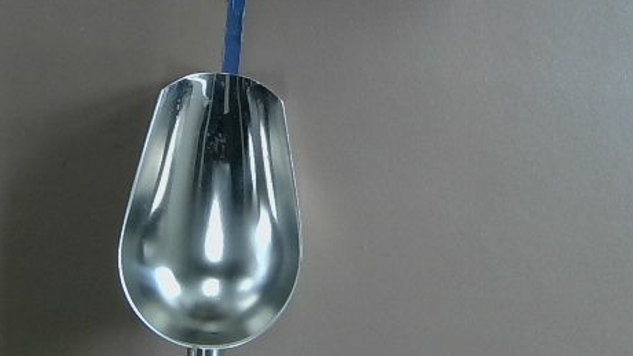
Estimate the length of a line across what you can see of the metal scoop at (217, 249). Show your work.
Physical size ≈ 9.7 cm
Edge pixels: (122, 228), (297, 267)
Size in pixels = √((297 - 122)² + (267 - 228)²) = 179 px
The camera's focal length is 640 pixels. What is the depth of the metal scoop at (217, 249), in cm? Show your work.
Depth = focal length · physical size / size in pixels = 640 · 9.7 / 179 = 34.7 cm
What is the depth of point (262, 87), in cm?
36.9
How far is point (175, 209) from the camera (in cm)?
35.2
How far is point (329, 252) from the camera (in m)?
0.38
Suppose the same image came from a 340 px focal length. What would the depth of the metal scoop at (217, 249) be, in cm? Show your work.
Depth = focal length · physical size / size in pixels = 340 · 9.7 / 179 = 18.4 cm
